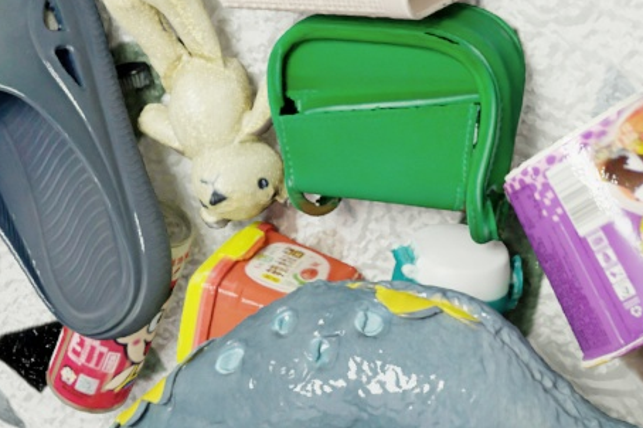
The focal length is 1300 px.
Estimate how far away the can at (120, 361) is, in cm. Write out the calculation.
Opposite edges: (171, 204), (74, 408)
True span ~ 13.5 cm
Span in pixels = sqrt((171 - 74)**2 + (408 - 204)**2) = 226 px
Distance = focal length * true span / span in pixels = 1300 * 13.5 / 226 = 77.7 cm
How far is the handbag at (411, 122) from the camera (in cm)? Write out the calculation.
Opposite edges: (267, 99), (523, 99)
True span ~ 13.2 cm
Span in pixels = 523 - 267 = 256 px
Distance = focal length * true span / span in pixels = 1300 * 13.2 / 256 = 67.0 cm
